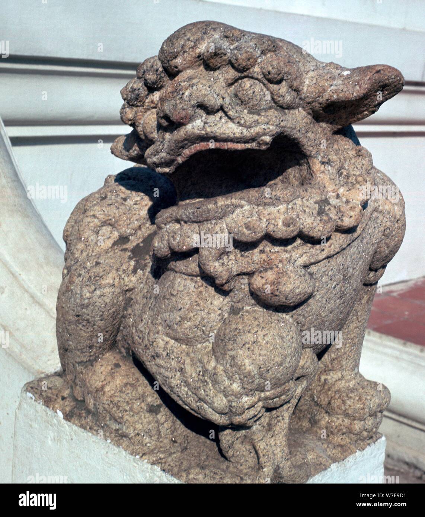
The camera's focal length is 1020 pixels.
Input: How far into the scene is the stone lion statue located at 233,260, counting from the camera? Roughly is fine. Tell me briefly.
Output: Approximately 5 ft.
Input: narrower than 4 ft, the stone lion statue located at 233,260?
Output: Yes.
